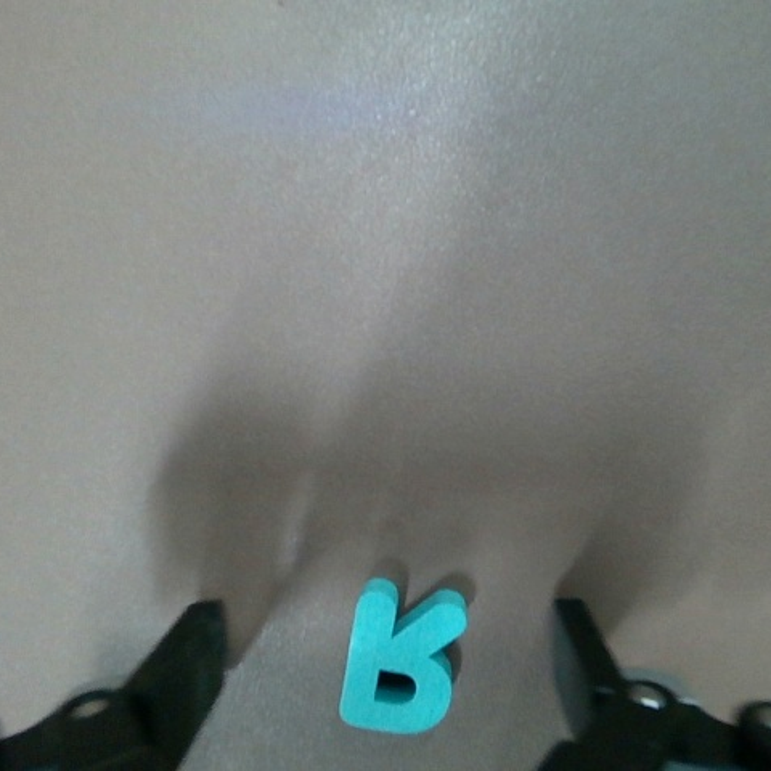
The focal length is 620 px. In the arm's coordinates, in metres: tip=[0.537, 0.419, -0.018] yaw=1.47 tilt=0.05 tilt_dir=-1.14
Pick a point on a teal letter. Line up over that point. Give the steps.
Teal letter: pixel (399, 683)
Where the gripper would land: (388, 613)
Offset right in the image ~ 0.004 m
Offset up in the image ~ -0.010 m
Image right, in the arm's axes = (cos(yaw), sin(yaw)) = (cos(1.47), sin(1.47)) = (0.101, 0.995)
Image up, in the arm's axes = (-sin(yaw), cos(yaw)) = (-0.995, 0.101)
Move = offset right * image right + offset up * image up = 0.004 * (0.101, 0.995) + (-0.010) * (-0.995, 0.101) = (0.010, 0.003) m
Target = tip + move = (0.537, 0.419) + (0.010, 0.003) = (0.547, 0.422) m
Length of the move = sqrt(0.010**2 + 0.003**2) = 0.010 m
Lined up already (within 0.02 m)? 0.010 < 0.02, so yes
